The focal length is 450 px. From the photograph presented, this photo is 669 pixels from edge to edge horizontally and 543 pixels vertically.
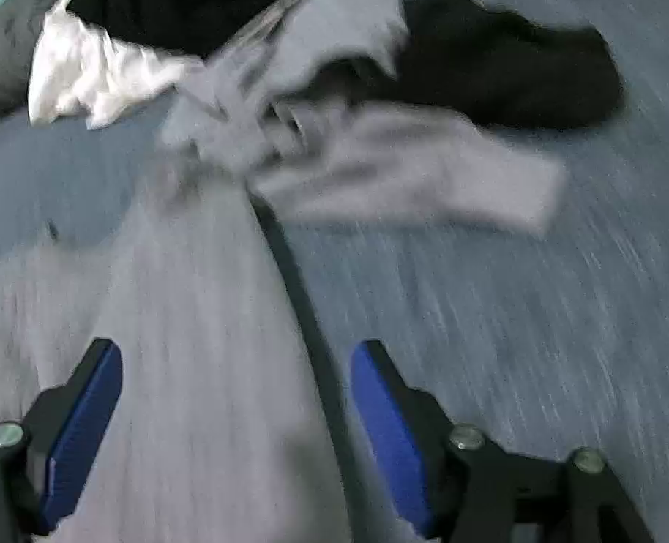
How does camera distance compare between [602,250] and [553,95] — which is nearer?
[602,250]

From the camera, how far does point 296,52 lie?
1.129 ft

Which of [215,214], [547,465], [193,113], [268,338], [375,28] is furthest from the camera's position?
[193,113]

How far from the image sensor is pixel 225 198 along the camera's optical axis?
11.54 inches

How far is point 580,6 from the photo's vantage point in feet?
1.400

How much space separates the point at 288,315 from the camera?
0.808 feet

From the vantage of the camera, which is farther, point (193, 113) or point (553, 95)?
point (193, 113)

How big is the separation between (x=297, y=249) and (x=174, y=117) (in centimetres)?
23.5

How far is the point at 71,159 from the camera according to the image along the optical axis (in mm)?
464

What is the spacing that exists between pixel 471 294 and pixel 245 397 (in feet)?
0.469

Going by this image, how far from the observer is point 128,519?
200 millimetres

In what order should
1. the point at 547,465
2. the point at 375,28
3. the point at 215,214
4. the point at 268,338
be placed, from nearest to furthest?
1. the point at 547,465
2. the point at 268,338
3. the point at 215,214
4. the point at 375,28

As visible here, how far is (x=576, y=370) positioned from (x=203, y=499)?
208 millimetres

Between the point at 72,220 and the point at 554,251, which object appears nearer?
the point at 554,251

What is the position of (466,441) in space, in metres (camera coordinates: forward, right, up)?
(0.081, 0.027, -0.033)

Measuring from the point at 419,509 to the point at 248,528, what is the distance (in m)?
0.154

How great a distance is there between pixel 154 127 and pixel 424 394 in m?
0.467

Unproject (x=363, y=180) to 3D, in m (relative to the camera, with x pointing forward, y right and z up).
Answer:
(0.326, 0.022, 0.066)

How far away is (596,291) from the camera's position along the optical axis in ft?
0.800

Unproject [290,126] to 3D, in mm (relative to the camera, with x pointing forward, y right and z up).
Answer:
(338, -32, 113)

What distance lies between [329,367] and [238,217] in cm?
11.0

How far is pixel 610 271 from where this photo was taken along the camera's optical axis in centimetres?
24.8

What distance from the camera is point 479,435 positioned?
8.3 centimetres
